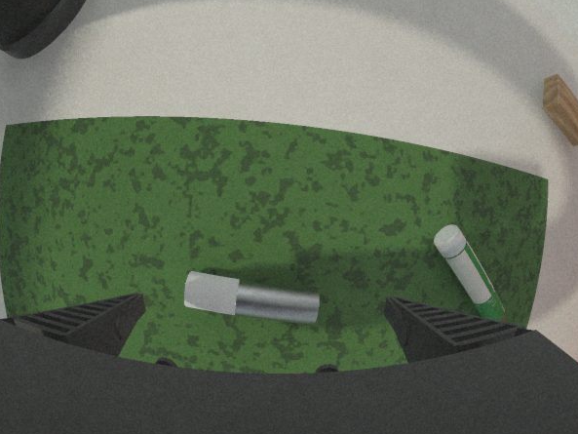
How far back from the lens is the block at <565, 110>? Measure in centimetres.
The camera is separated from the block at <565, 110> by 14.3 centimetres.
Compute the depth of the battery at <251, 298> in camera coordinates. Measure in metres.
The battery at <251, 298> has a depth from the camera of 0.127 metres.
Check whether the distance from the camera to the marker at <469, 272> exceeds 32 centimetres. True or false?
False
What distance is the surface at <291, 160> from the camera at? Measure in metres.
The camera sees the surface at <291, 160> at a depth of 0.143 metres.
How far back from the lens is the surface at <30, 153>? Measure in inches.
The surface at <30, 153> appears at a camera distance of 4.9 inches.
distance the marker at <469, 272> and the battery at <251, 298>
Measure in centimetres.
The direct distance between the marker at <469, 272> and the battery at <251, 298> works out to 12.4 centimetres.
